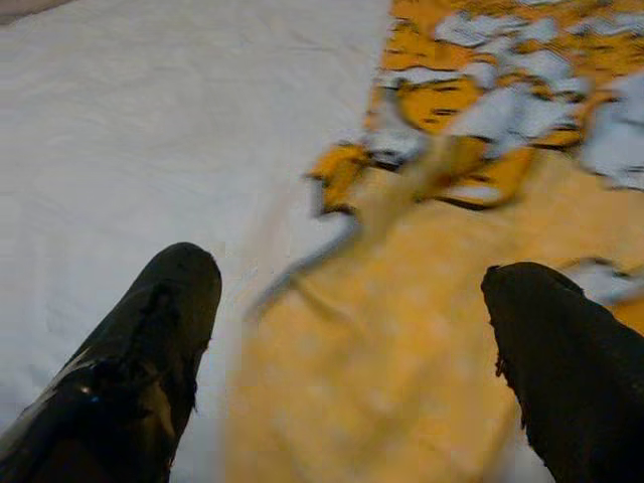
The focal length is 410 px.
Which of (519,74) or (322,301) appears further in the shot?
(519,74)

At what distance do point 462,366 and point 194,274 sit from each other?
0.20m

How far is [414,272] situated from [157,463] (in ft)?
0.78

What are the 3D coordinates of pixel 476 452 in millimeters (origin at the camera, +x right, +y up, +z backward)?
(83, -113, -220)

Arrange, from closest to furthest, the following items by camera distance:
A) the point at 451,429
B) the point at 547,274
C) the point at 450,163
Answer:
the point at 547,274 < the point at 451,429 < the point at 450,163

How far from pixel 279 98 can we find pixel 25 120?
1.037 feet

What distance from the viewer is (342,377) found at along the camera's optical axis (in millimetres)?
248

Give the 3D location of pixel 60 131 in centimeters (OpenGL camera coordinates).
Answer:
(-31.1, 13.1, -48.6)

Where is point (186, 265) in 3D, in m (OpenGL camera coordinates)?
(-0.030, -0.005, -0.091)

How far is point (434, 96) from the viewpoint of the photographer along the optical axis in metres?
0.49

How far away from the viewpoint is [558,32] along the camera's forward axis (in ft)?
2.15

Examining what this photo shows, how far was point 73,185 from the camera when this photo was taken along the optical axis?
406mm

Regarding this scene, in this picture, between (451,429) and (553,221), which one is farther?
(553,221)

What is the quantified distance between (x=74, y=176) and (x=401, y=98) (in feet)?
1.22

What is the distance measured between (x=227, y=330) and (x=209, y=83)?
0.42 m

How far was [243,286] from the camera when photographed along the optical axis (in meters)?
0.31

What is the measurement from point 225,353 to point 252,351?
0.02 metres

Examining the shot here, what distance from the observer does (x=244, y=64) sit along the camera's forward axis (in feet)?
2.06

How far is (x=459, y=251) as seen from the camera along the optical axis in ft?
0.98

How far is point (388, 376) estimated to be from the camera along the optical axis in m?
0.24

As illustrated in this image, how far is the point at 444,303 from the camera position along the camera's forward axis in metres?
0.27

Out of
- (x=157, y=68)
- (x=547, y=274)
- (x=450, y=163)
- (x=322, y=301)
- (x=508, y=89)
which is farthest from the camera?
(x=157, y=68)
